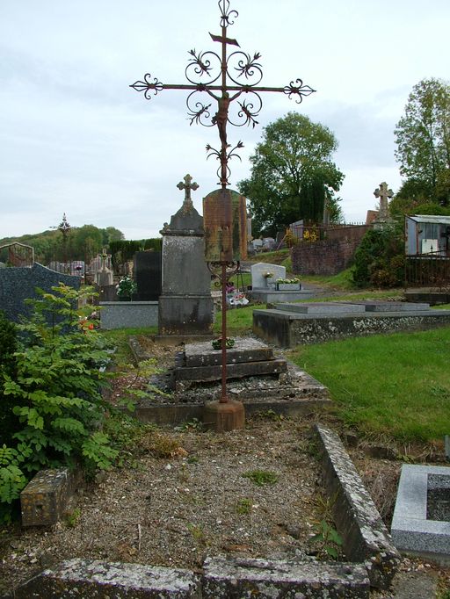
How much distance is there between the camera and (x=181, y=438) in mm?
4172

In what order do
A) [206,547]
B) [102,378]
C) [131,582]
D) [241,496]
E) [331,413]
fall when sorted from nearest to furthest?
[131,582] < [206,547] < [241,496] < [102,378] < [331,413]

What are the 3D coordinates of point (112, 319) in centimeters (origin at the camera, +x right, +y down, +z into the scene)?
(-249, 44, 1153)

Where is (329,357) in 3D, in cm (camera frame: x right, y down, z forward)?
(130, 72, 648)

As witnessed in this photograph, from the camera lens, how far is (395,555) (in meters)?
2.44

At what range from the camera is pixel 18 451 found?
304 cm

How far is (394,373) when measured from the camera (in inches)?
216

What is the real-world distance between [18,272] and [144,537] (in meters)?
3.38

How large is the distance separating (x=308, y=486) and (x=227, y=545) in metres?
0.94

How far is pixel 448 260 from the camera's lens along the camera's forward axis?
584 inches

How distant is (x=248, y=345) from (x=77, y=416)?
99.1 inches

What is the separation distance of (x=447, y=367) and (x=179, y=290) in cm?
485

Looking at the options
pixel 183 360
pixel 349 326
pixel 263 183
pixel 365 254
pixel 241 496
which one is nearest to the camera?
pixel 241 496

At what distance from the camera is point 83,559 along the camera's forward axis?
2.36 m

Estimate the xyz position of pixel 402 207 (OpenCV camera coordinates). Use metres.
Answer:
(10.48, -5.41, 30.59)

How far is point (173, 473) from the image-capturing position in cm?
344

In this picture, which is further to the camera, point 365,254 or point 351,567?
point 365,254

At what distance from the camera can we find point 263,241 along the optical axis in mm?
49906

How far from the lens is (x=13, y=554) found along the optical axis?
254 centimetres

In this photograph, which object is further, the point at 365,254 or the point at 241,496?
the point at 365,254

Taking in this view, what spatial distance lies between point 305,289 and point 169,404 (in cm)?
1505

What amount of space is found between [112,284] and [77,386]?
16289 millimetres
